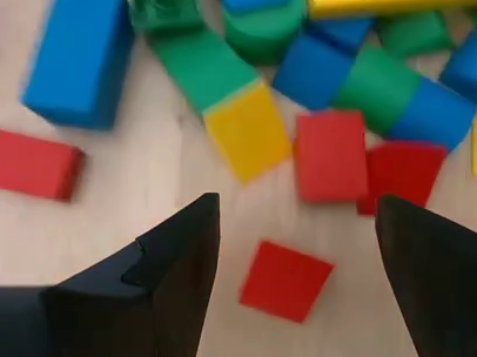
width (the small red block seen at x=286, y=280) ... 0.031 meters.
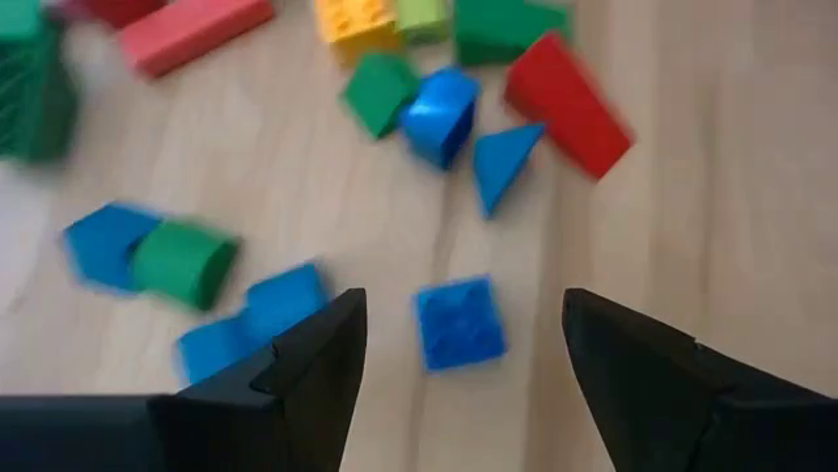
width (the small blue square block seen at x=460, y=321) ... 0.034 meters.
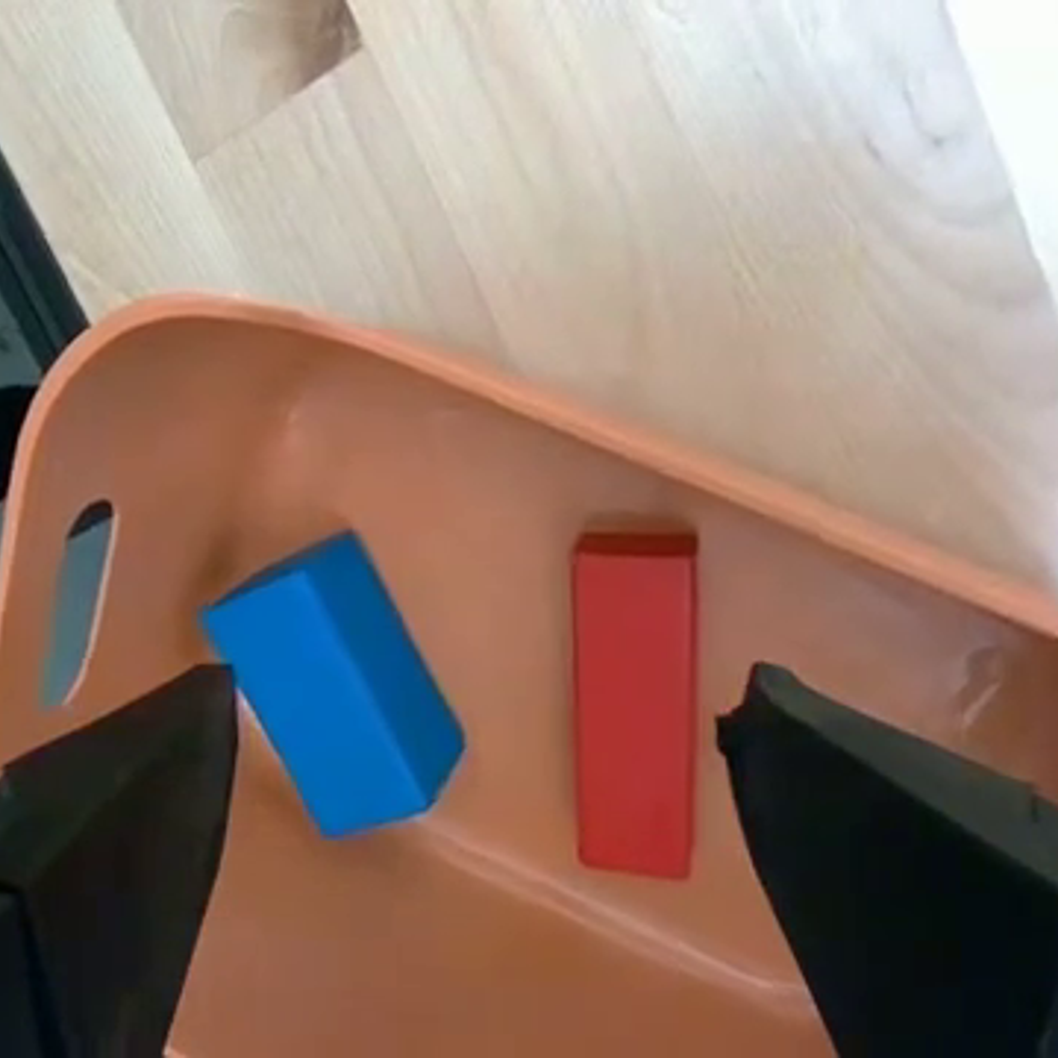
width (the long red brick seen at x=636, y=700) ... 0.025 meters.
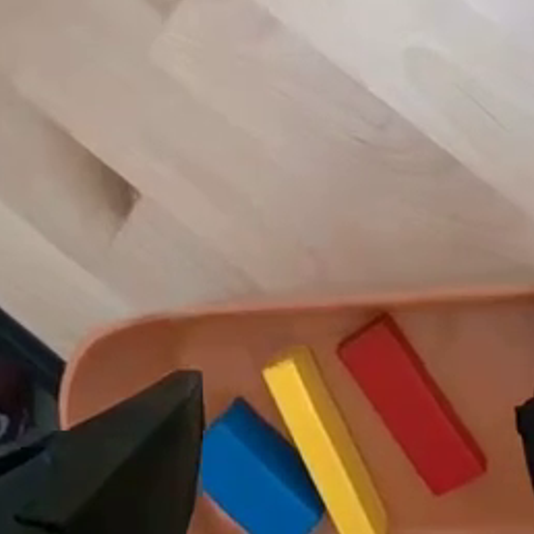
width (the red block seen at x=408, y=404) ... 0.027 meters.
